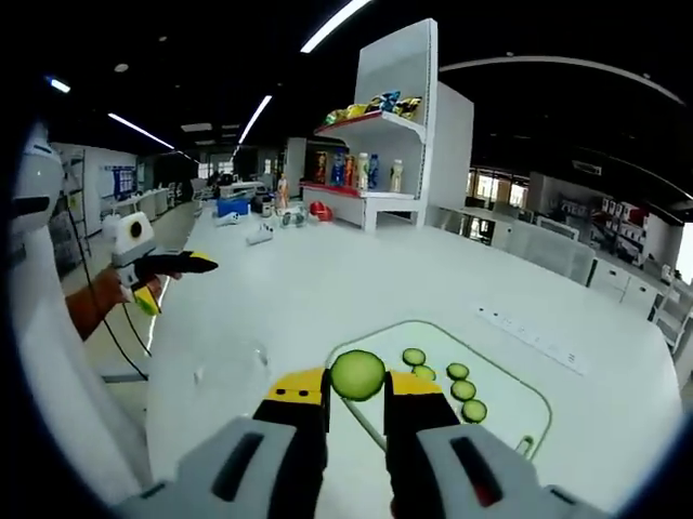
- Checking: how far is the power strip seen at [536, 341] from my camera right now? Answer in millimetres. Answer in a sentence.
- Looking through the camera, the power strip seen at [536, 341] is about 317 mm away.
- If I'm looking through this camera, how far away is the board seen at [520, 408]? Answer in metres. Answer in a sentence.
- From the lens, the board seen at [520, 408] is about 0.188 m away.
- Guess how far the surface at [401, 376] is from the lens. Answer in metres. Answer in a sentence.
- Looking through the camera, the surface at [401, 376] is about 0.098 m away.
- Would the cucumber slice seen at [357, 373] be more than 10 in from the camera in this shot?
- No.
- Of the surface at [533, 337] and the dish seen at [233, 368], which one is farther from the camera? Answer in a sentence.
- Of the dish seen at [233, 368] and the surface at [533, 337], the more remote from the camera is the surface at [533, 337].
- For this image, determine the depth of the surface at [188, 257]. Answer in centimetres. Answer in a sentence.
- Relative to the camera, the surface at [188, 257] sits at a depth of 26.8 cm.
